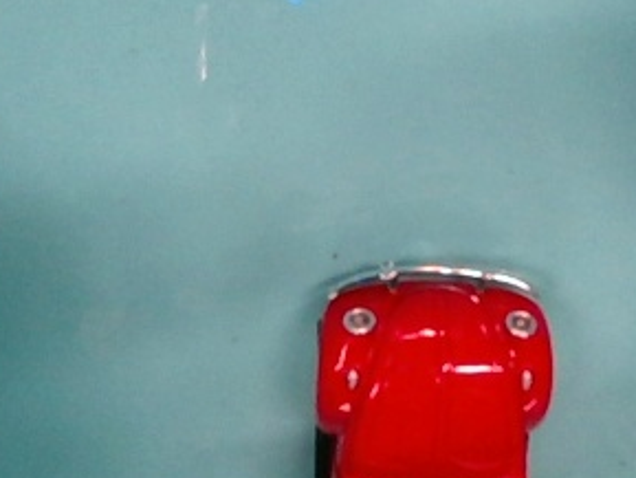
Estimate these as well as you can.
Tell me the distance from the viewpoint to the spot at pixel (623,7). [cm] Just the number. 16.8
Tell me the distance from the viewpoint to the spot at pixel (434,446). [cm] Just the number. 15.8
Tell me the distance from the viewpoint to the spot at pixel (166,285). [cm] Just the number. 18.5
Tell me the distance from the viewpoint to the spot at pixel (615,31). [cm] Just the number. 16.9
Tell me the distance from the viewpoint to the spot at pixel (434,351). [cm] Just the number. 16.1
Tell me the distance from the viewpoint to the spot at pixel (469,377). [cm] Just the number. 16.0
